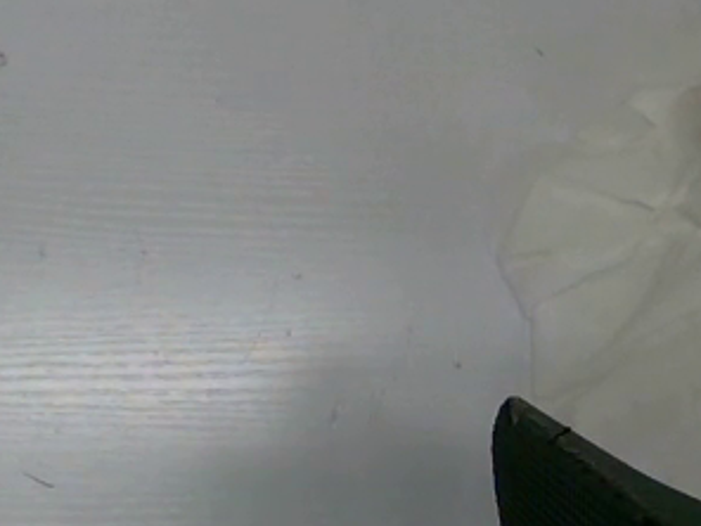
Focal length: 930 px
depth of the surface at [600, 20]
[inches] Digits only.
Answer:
15
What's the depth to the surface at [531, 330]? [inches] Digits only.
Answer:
14
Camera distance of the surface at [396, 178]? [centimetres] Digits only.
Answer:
37
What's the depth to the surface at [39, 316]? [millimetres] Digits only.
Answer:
354
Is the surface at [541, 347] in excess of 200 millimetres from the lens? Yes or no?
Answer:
yes
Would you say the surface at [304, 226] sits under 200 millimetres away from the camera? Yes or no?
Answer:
no
